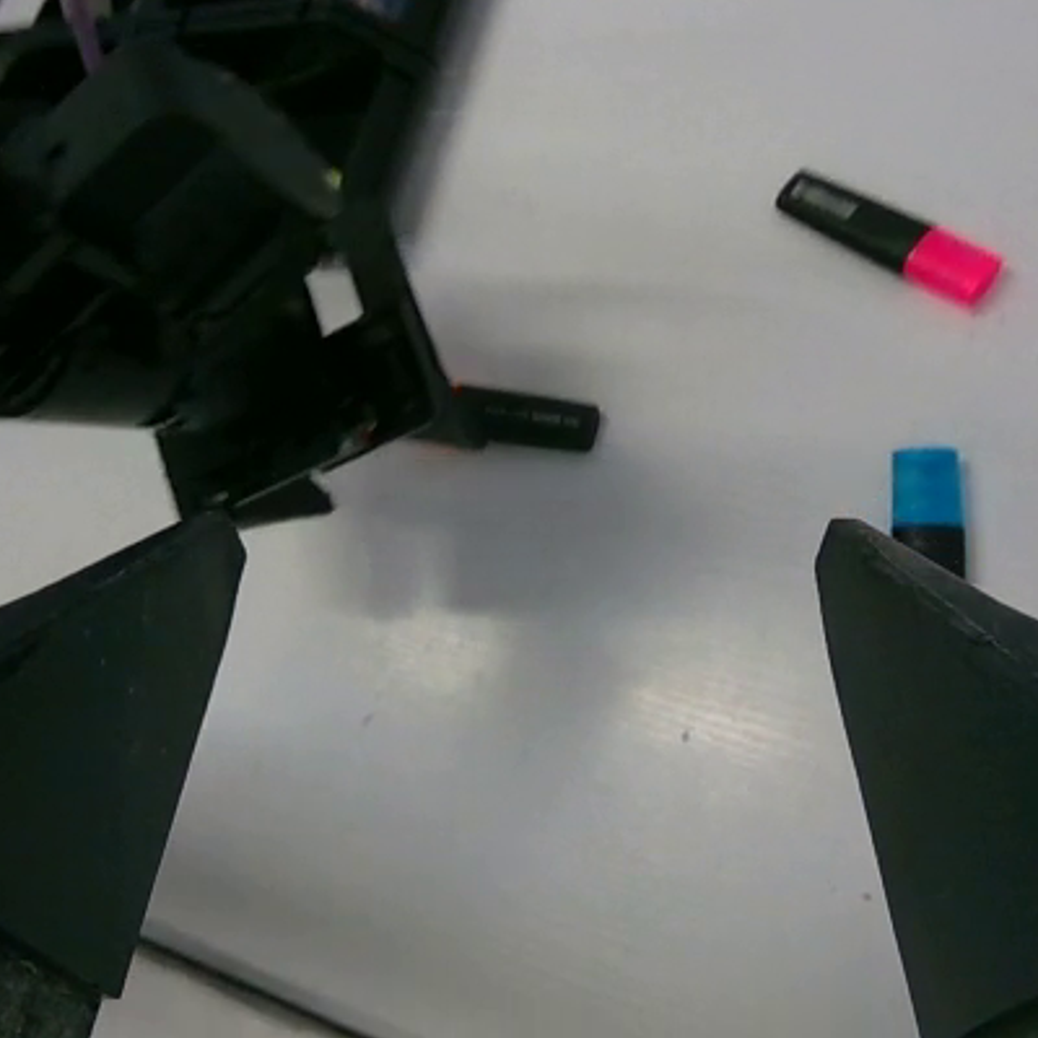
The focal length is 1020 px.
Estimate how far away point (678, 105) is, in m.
0.54
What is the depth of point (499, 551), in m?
0.47
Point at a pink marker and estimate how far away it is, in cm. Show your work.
Location: (917, 250)
Opposite edges: (781, 191), (992, 285)
Size in the image = √((992 - 781)² + (285 - 191)²) = 231 px
Physical size ≈ 10.5 cm
Depth = focal length × physical size / size in the image = 1020 × 10.5 / 231 = 46.4 cm
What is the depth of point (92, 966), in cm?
10.6
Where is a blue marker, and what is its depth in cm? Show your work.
Location: (930, 515)
Opposite edges: (893, 512), (964, 512)
Size in the image = 964 - 893 = 71 px
Physical size ≈ 2.6 cm
Depth = focal length × physical size / size in the image = 1020 × 2.6 / 71 = 37.4 cm
